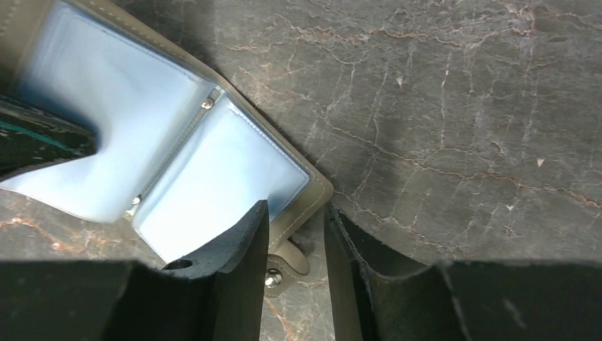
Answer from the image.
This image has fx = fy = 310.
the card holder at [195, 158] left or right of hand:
left
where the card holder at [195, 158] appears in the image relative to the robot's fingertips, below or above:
above
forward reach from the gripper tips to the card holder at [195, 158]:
23 mm
